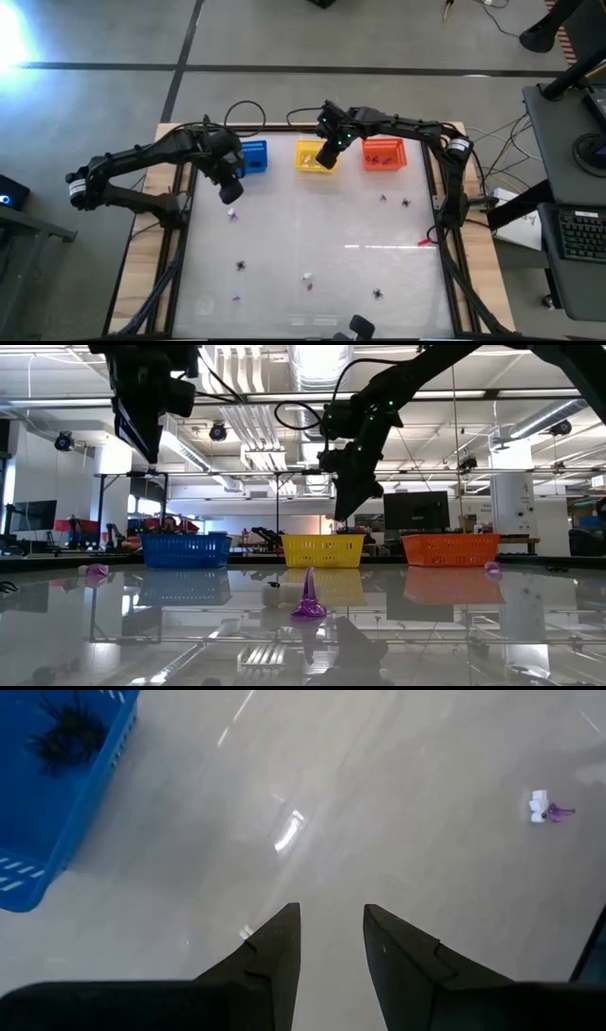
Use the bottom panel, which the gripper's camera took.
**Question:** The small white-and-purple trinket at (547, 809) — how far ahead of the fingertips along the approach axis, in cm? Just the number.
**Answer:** 24.9

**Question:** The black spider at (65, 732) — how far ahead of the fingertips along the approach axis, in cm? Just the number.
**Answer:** 12.6

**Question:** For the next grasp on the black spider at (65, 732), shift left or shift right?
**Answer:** left

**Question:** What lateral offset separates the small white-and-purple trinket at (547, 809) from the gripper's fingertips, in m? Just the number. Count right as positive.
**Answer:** 0.264

